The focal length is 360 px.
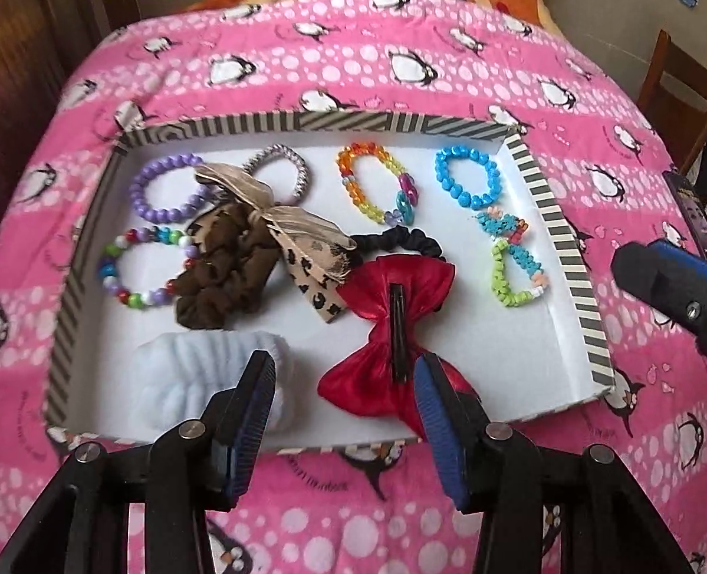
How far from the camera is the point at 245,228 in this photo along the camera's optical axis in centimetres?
21.1

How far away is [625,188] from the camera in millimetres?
313

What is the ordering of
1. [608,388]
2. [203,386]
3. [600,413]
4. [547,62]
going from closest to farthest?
[203,386] → [608,388] → [600,413] → [547,62]

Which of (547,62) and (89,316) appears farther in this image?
(547,62)

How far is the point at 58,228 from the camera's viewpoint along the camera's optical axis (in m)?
0.216

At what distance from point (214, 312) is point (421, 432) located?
0.126m

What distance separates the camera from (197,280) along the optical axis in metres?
0.195

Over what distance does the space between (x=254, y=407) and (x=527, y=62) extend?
496 millimetres

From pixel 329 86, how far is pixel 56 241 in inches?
11.22

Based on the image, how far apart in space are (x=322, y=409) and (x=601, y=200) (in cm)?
32.4

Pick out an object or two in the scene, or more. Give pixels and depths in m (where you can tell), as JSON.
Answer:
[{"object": "red satin bow", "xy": [388, 327], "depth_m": 0.186}, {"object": "pale fluffy band", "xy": [194, 380]}, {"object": "purple bead bracelet", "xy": [164, 185]}, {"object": "leopard-print bow", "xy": [312, 256], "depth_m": 0.192}, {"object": "striped-rim tray", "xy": [559, 221], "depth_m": 0.229}, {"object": "blue bead bracelet", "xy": [468, 177]}]

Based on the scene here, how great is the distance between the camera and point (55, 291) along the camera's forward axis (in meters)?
0.197

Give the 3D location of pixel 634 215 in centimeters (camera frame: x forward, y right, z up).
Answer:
(29.7, 29.9, 7.3)

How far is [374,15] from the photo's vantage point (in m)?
0.357

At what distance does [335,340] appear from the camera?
21.0 cm

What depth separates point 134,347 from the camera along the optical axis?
0.192m

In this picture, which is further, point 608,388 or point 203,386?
point 608,388

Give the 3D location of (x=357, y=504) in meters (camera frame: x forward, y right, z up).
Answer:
(0.171, 0.003, -0.117)
